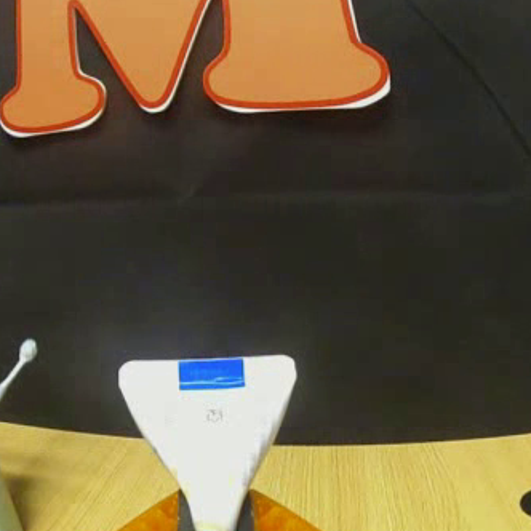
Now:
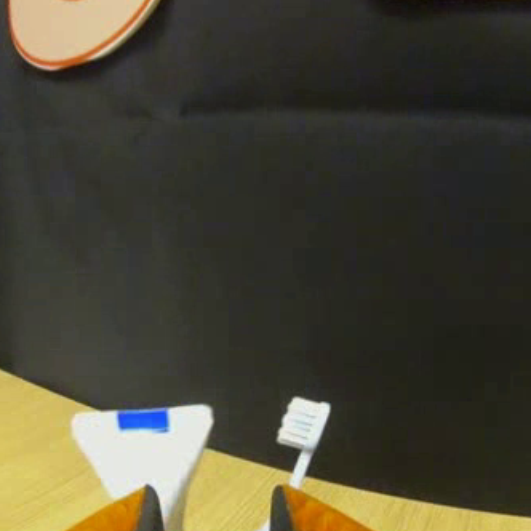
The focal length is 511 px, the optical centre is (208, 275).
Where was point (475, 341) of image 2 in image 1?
[100, 328]
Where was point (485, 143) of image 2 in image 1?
[75, 218]
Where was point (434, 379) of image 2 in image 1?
[88, 353]
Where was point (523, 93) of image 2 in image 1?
[91, 187]
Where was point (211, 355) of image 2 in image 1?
out of view
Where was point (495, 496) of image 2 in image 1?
hidden
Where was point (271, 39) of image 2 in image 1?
out of view
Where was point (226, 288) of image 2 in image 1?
out of view
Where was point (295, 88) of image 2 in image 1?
out of view
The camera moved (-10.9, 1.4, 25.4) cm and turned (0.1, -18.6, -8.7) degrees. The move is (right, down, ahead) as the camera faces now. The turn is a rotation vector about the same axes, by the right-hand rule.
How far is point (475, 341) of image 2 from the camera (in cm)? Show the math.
In image 1: (100, 328)
Lens distortion: too large to triangulate
Depth ≈ 27.5 cm
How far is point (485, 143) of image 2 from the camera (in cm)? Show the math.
In image 1: (75, 218)
Lens distortion: too large to triangulate
Depth ≈ 24.1 cm
